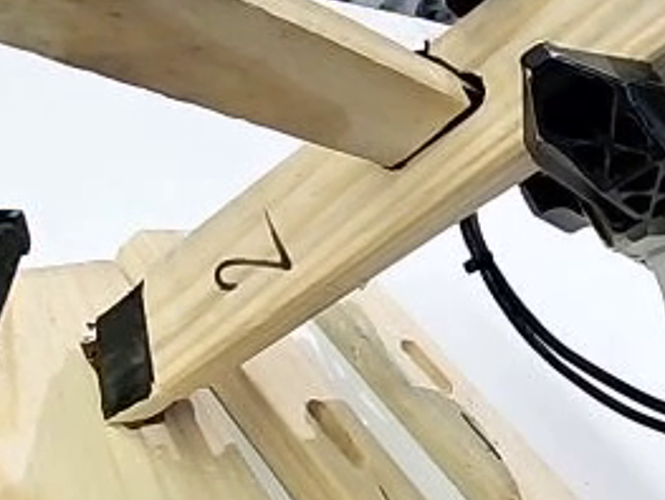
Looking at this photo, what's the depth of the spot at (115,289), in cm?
28.0
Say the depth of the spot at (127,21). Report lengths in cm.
11.4
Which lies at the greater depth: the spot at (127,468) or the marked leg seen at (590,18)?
spot at (127,468)
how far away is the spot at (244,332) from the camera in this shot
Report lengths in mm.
206
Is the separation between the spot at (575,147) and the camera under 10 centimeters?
No.
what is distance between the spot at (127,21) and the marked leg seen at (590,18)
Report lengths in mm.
91
